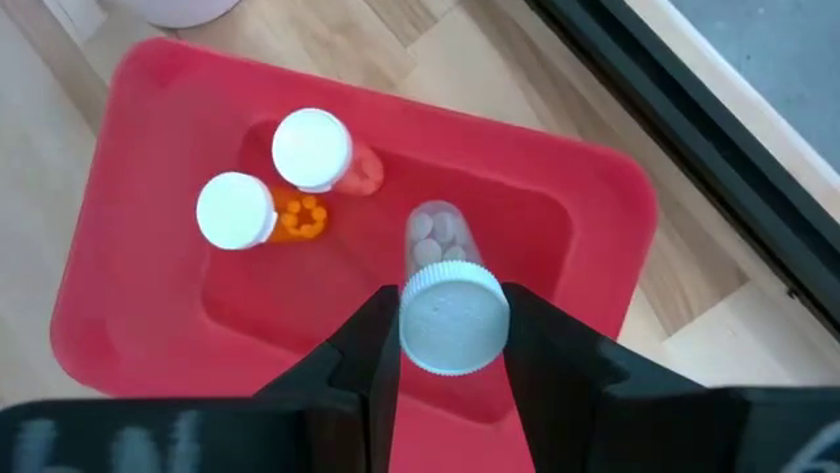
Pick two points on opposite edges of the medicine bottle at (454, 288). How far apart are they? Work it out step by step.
Real size ≈ 2.2 cm
Opposite edges: (403, 288), (500, 288)
Size in the image = 500 - 403 = 97 px
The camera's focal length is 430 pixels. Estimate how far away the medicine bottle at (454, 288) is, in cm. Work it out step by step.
Depth = focal length · real size / size in the image = 430 · 2.2 / 97 = 9.8 cm
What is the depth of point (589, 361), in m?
0.067
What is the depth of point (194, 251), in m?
0.208
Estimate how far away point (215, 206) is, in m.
0.143
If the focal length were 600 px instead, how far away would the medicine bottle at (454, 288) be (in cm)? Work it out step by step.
Depth = focal length · real size / size in the image = 600 · 2.2 / 97 = 13.6 cm
